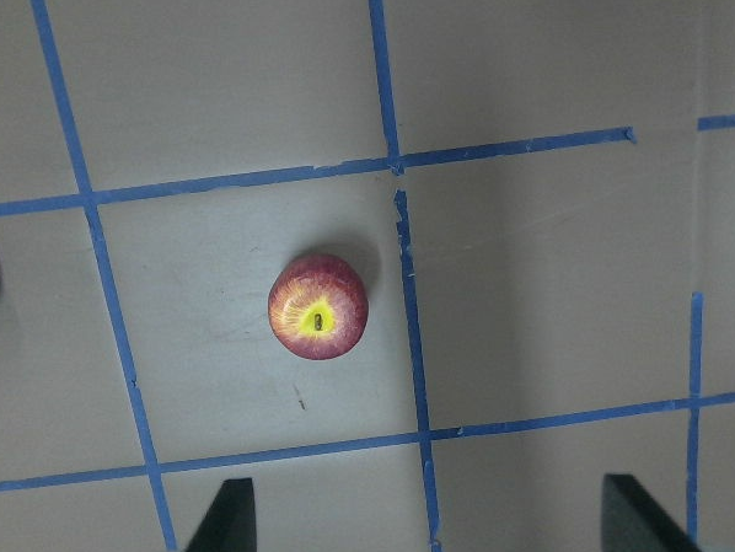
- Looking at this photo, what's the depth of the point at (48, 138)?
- 43.6 centimetres.
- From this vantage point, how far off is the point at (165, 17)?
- 41.7 centimetres.
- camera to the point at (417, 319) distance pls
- 47.5 centimetres.
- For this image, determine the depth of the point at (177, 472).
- 50.7 centimetres.
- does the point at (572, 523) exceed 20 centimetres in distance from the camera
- Yep.
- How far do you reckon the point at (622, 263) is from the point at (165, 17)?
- 39.9 centimetres.
